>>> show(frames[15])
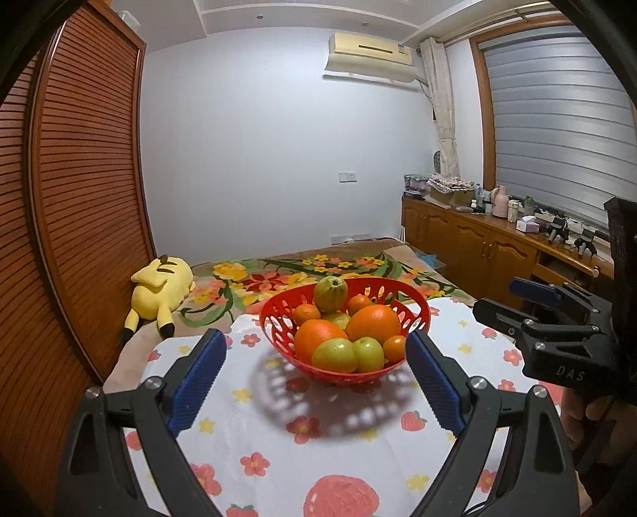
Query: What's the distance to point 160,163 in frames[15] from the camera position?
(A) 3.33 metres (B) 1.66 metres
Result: (B) 1.66 metres
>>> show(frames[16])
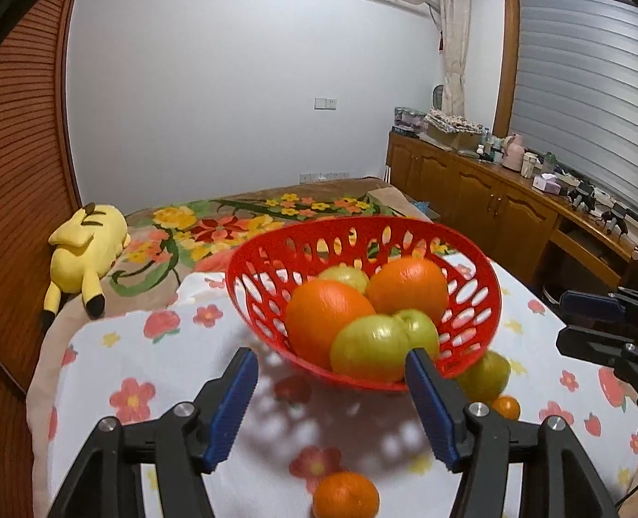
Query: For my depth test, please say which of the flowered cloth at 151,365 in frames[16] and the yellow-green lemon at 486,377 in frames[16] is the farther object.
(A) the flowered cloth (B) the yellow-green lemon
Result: (A) the flowered cloth
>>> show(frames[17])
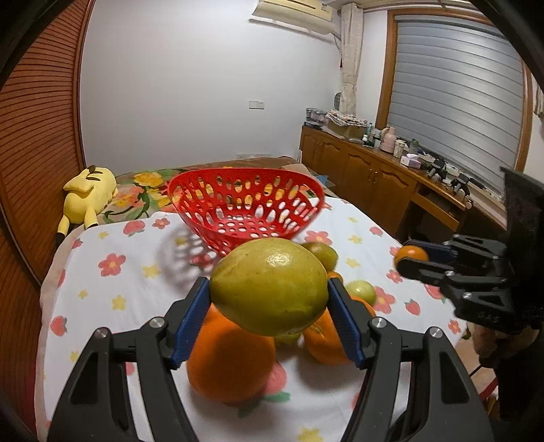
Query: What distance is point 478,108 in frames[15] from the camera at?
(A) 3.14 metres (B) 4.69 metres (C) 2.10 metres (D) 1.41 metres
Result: (D) 1.41 metres
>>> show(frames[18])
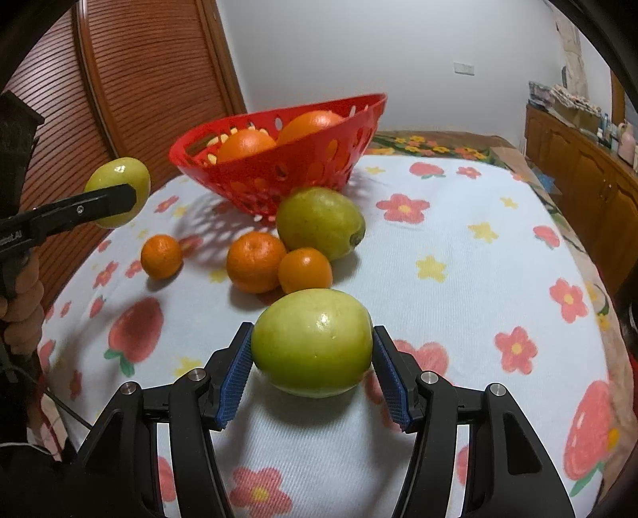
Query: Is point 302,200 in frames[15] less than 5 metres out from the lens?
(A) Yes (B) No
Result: (A) Yes
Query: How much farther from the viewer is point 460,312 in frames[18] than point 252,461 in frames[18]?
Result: 0.04 metres
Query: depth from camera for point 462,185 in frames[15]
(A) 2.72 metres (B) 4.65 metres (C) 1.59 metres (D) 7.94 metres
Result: (C) 1.59 metres
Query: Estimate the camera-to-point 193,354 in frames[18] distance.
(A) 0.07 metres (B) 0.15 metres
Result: (B) 0.15 metres
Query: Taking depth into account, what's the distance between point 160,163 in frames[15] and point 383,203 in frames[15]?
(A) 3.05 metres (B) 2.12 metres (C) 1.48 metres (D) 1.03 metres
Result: (B) 2.12 metres
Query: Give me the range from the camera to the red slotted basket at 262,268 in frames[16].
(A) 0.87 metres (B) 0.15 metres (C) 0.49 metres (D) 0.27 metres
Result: (D) 0.27 metres
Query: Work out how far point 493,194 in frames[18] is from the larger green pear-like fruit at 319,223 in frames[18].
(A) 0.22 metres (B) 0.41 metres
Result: (A) 0.22 metres
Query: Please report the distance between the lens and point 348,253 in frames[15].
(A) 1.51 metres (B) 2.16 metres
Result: (A) 1.51 metres
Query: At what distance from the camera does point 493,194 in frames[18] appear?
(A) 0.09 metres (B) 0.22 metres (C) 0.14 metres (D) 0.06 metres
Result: (B) 0.22 metres
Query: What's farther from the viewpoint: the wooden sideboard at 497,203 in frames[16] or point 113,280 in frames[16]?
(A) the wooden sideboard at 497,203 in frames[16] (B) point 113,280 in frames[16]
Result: (A) the wooden sideboard at 497,203 in frames[16]
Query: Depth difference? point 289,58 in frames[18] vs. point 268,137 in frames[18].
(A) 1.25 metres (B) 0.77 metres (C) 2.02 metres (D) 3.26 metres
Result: (A) 1.25 metres
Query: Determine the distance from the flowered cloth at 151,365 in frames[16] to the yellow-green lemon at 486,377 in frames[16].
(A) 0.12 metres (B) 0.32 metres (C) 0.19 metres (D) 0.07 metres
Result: (B) 0.32 metres
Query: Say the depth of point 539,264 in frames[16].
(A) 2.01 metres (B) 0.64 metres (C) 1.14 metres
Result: (C) 1.14 metres
